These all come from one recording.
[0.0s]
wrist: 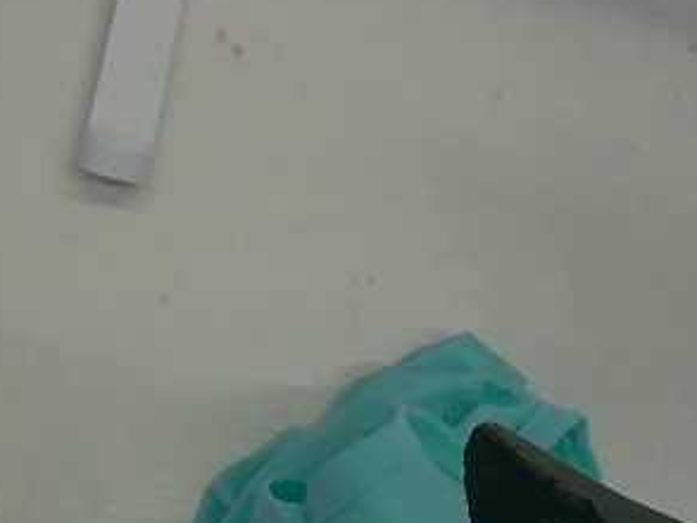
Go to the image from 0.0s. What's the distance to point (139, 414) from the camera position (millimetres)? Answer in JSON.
{"result_mm": 372}
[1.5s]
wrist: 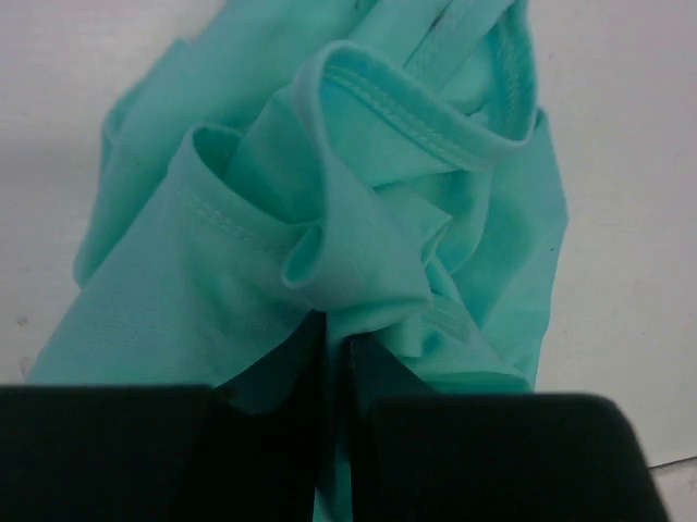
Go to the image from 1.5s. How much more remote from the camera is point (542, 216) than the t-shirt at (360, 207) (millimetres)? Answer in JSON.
{"result_mm": 67}
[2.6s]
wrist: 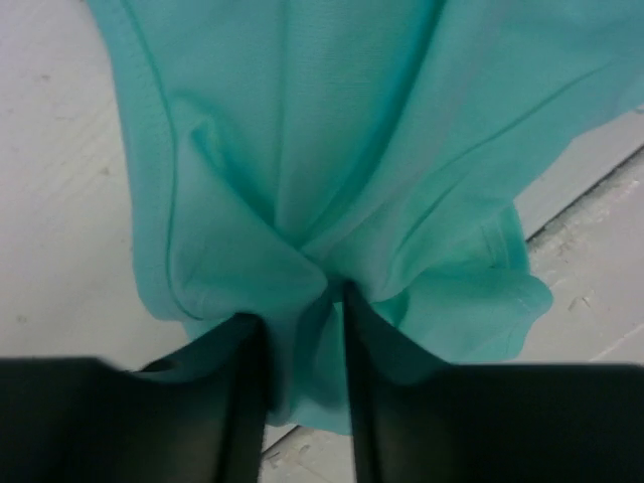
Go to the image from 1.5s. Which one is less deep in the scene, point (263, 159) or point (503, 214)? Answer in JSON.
{"result": "point (263, 159)"}
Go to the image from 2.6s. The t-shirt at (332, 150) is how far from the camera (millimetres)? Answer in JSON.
{"result_mm": 126}
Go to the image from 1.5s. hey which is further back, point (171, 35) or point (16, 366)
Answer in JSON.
{"result": "point (16, 366)"}
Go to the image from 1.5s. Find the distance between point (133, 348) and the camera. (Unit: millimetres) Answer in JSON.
{"result_mm": 133}
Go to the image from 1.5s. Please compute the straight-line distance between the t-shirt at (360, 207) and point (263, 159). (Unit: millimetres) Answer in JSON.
{"result_mm": 39}
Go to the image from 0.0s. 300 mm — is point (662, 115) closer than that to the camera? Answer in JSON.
{"result": false}
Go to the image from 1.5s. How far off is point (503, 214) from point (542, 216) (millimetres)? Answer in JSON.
{"result_mm": 20}
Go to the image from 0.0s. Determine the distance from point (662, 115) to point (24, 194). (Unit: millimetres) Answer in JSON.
{"result_mm": 330}
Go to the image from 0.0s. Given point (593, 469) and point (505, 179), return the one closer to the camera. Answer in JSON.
{"result": "point (593, 469)"}
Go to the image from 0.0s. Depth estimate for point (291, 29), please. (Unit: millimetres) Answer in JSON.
{"result_mm": 468}
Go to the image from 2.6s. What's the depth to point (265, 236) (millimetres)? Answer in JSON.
{"result_mm": 124}
